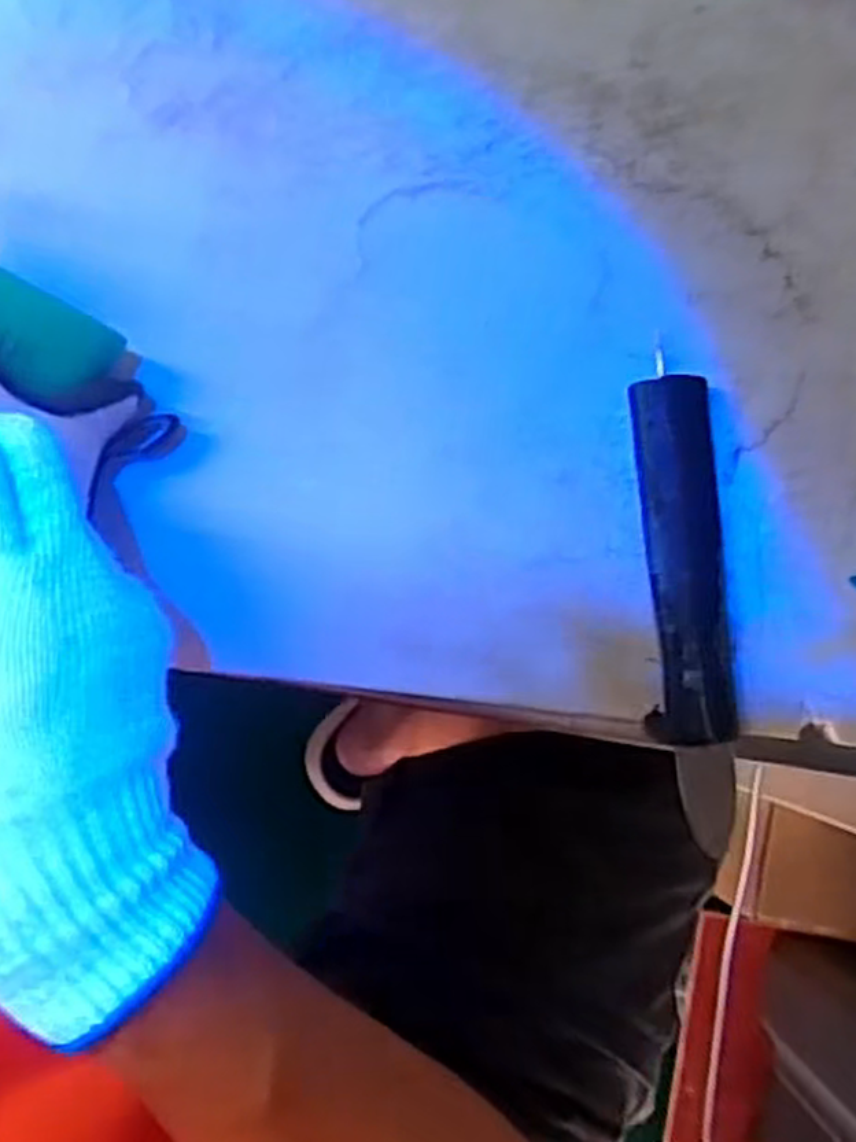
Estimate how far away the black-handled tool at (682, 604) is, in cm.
38.9
